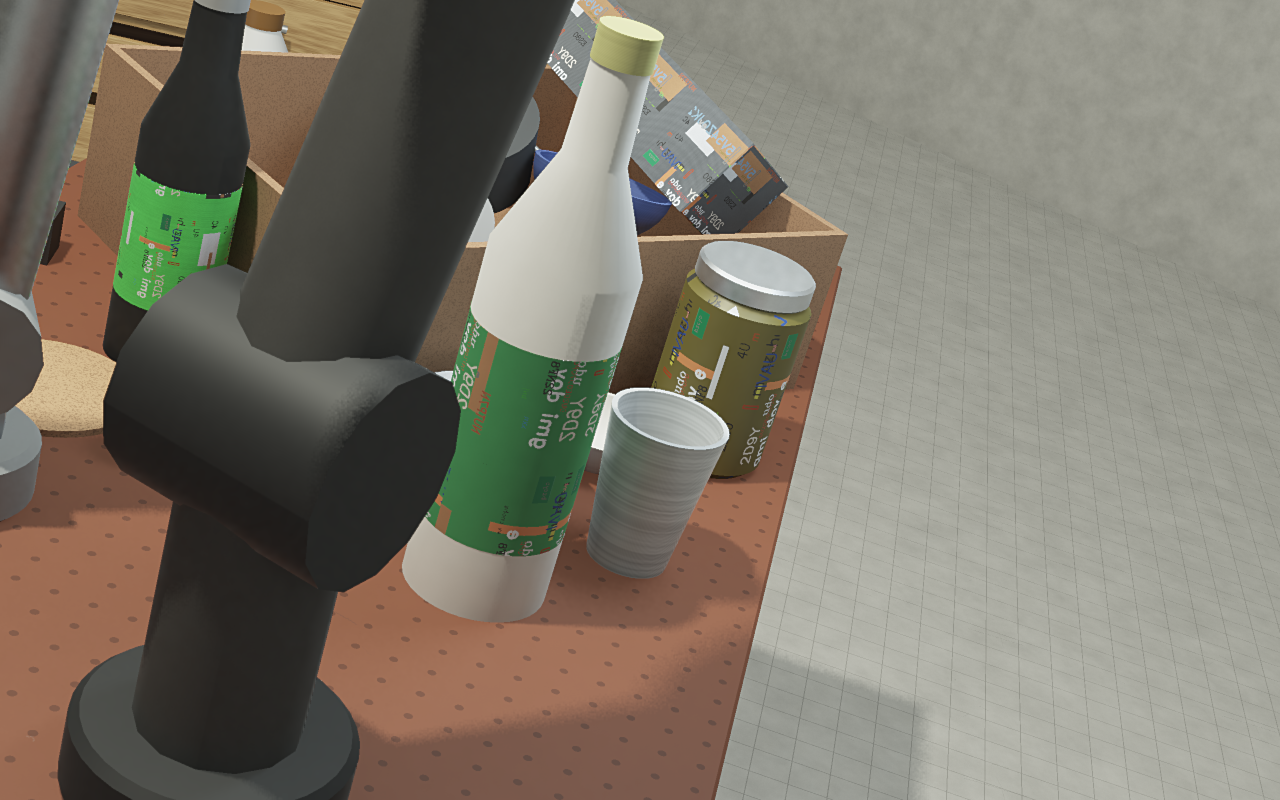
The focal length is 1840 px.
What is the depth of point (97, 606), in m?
0.845
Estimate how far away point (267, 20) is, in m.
1.332
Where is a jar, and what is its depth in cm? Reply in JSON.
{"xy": [737, 343], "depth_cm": 108.9}
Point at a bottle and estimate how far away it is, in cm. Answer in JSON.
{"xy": [540, 353], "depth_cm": 85.9}
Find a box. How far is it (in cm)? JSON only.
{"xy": [679, 134], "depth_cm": 123.7}
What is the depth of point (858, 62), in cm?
453.7
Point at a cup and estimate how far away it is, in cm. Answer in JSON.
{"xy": [650, 478], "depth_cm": 96.8}
